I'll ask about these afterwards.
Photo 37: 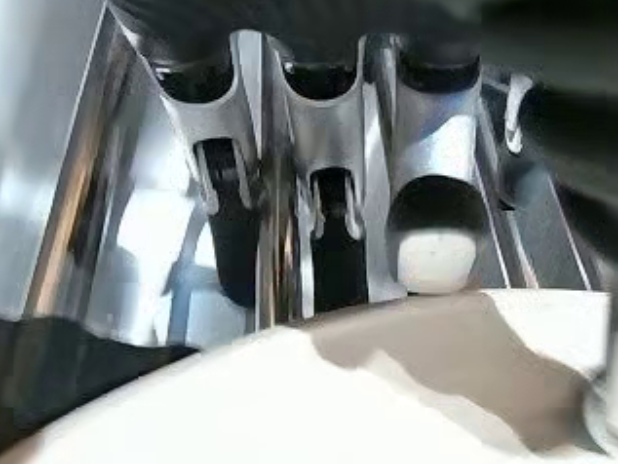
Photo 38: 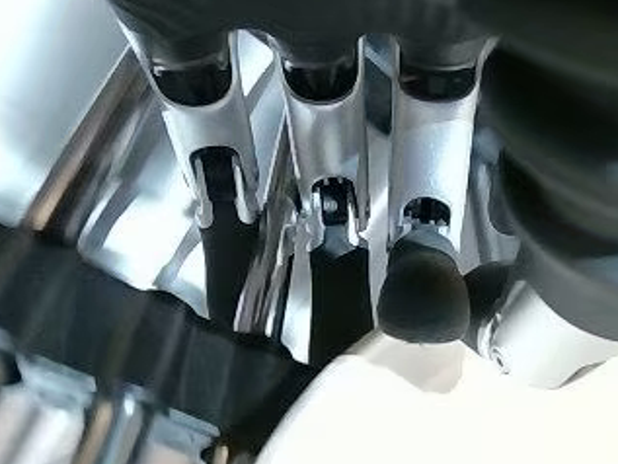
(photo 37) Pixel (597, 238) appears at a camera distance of 3 inches.
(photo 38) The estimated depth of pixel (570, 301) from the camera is 3 inches.
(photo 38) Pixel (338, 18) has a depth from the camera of 3 inches.
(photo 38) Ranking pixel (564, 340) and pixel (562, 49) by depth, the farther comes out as pixel (564, 340).
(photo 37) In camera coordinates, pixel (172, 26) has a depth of 4 inches.
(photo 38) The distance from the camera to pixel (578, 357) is 3 inches.
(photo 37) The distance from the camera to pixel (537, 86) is 3 inches.
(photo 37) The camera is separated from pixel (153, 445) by 4 inches.
